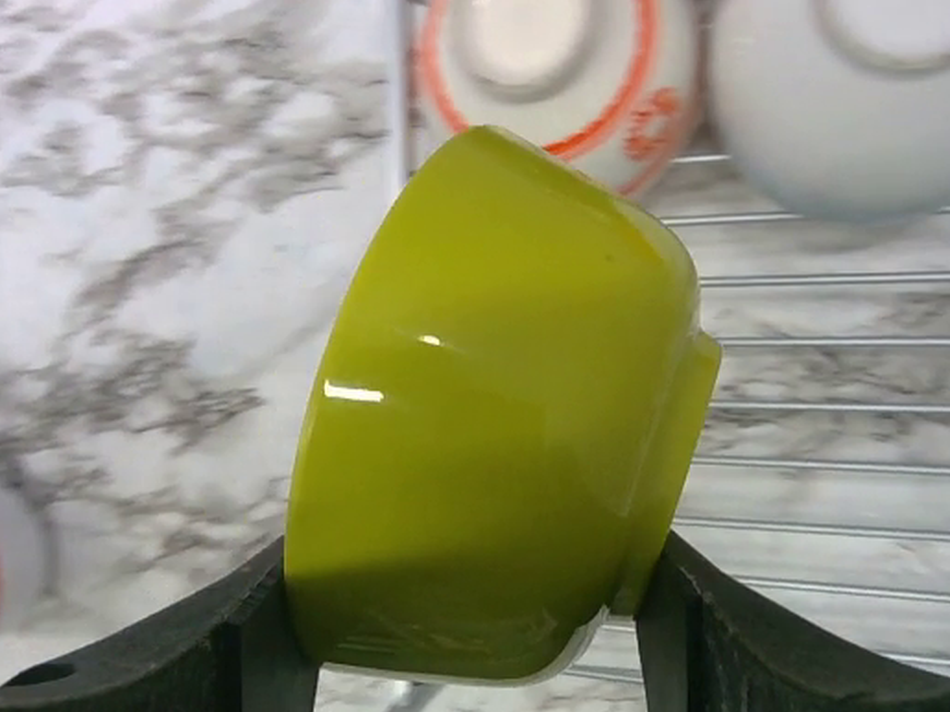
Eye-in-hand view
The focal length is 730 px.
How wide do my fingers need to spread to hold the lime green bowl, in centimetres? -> About 5.8 cm
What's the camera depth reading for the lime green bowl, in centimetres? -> About 9.8 cm
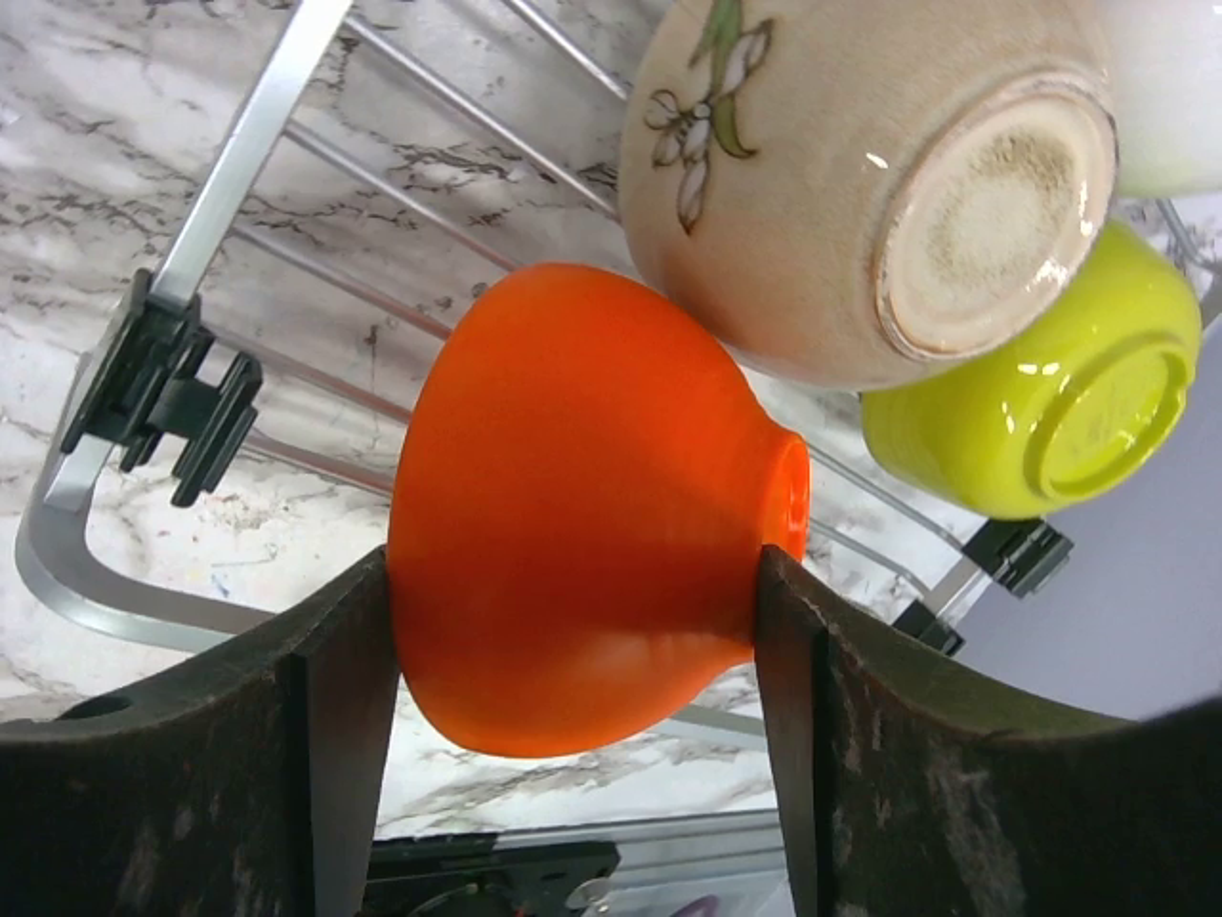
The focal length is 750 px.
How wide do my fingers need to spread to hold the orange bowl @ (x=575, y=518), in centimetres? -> About 6.8 cm
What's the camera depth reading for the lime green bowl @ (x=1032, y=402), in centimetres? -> About 21.5 cm
